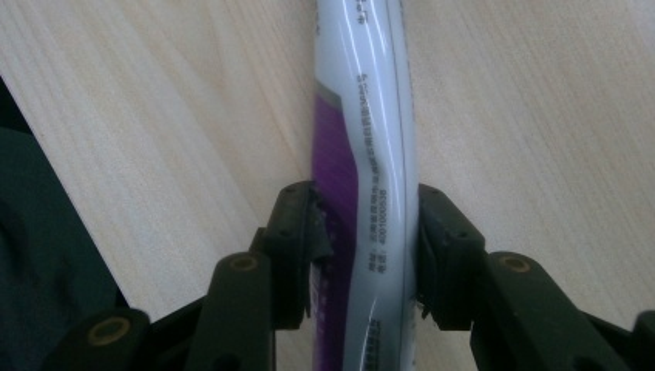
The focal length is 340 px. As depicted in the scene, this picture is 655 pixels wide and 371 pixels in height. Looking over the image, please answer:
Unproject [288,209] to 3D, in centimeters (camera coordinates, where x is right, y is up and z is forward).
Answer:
(-0.9, -0.6, 8.1)

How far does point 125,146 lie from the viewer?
0.374ft

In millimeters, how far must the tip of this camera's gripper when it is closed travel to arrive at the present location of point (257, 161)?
36

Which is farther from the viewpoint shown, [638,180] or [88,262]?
[88,262]

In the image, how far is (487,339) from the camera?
0.063 m

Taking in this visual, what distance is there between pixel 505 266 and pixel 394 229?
0.073 feet

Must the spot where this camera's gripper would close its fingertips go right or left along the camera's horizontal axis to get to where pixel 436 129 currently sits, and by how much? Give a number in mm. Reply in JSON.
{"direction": "right", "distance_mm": 28}

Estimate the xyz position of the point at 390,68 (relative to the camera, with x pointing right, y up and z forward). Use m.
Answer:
(0.013, 0.024, 0.068)

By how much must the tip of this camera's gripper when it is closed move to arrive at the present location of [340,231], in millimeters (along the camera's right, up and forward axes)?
(-6, -4, -37)

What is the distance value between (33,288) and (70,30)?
17.6cm

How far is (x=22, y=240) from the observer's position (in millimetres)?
204

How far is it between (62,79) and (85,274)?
144mm

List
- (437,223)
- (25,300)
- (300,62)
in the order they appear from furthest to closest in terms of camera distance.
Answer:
(25,300), (300,62), (437,223)

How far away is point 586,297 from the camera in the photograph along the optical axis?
0.385 feet

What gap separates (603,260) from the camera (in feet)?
0.382

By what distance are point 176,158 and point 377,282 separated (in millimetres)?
81

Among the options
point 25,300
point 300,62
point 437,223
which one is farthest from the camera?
point 25,300

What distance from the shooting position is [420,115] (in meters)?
0.114

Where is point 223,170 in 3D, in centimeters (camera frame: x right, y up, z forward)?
(-3.5, 0.5, 11.4)

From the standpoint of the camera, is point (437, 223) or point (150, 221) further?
point (150, 221)

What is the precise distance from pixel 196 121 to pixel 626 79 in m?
0.146

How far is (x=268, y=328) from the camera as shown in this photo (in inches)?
2.02

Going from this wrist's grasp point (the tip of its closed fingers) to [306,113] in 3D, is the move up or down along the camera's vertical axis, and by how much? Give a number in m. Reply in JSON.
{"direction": "up", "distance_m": 0.031}

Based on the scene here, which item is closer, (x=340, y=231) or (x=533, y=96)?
(x=340, y=231)

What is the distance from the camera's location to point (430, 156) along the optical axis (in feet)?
0.376

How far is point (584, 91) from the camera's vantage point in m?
0.113
